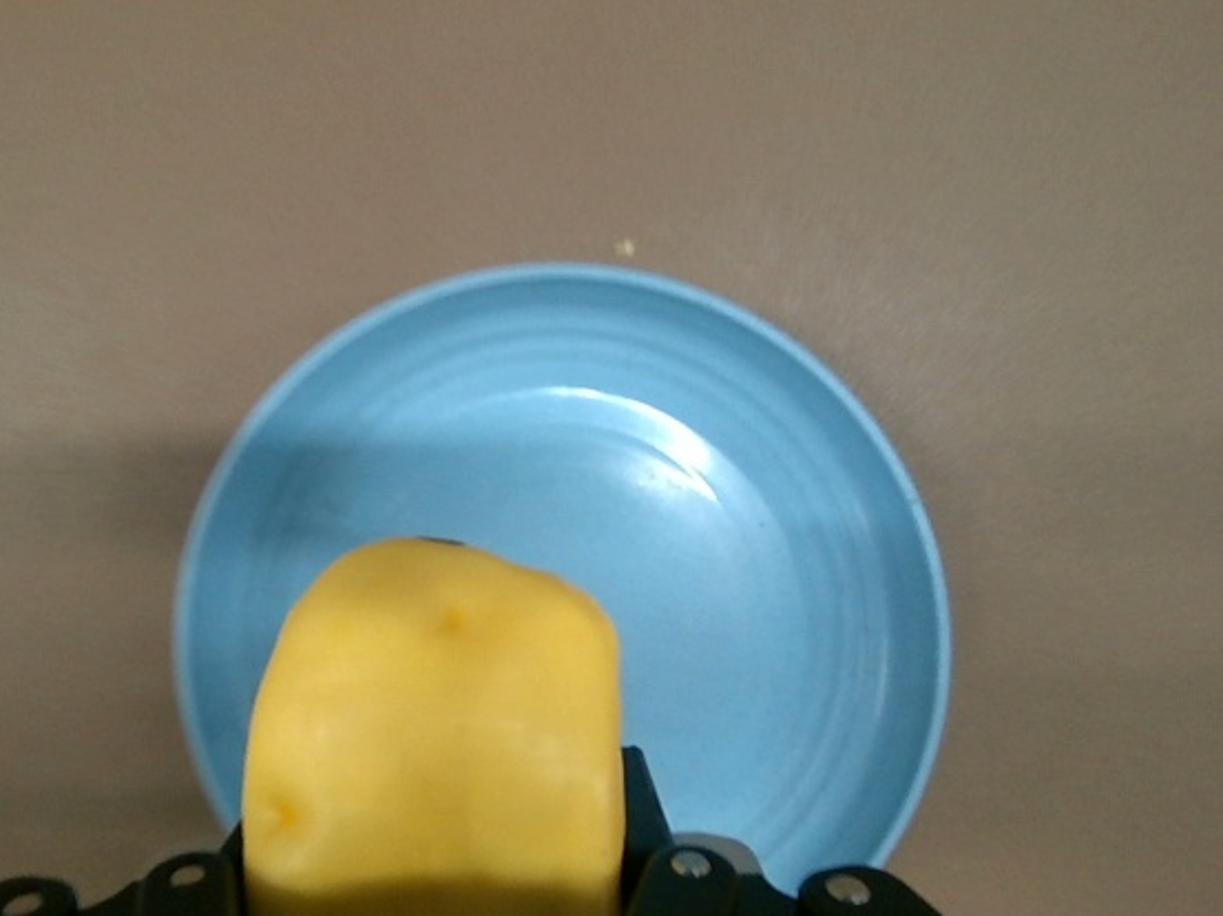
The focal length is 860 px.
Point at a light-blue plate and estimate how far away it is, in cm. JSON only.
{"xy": [607, 428], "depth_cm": 23.2}
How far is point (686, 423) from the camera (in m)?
0.23
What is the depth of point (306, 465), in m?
0.23
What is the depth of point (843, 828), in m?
0.22
